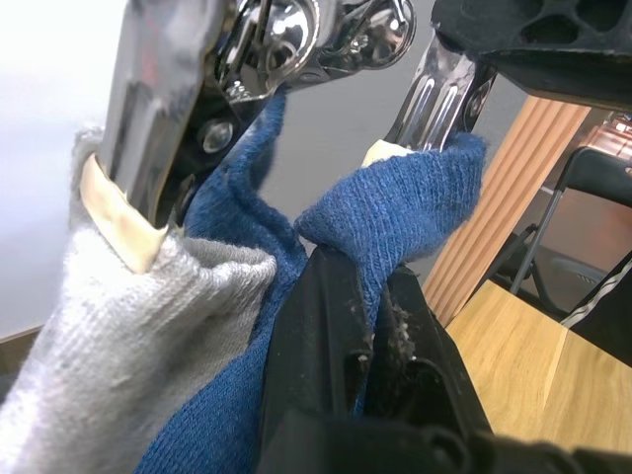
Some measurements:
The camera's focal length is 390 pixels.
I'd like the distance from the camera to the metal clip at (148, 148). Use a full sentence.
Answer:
From where the picture was taken, the metal clip at (148, 148) is about 7.1 centimetres away.
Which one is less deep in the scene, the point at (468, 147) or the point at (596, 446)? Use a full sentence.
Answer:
Between the point at (468, 147) and the point at (596, 446), the one that comes first in depth is the point at (468, 147).
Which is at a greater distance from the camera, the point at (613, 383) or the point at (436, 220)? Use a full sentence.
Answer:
Out of the point at (613, 383) and the point at (436, 220), the one further from the camera is the point at (613, 383).
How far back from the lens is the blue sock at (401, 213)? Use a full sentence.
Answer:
The distance from the camera to the blue sock at (401, 213) is 7.7 centimetres.
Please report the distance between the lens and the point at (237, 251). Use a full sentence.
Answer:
The point at (237, 251) lies at roughly 8.2 centimetres from the camera.
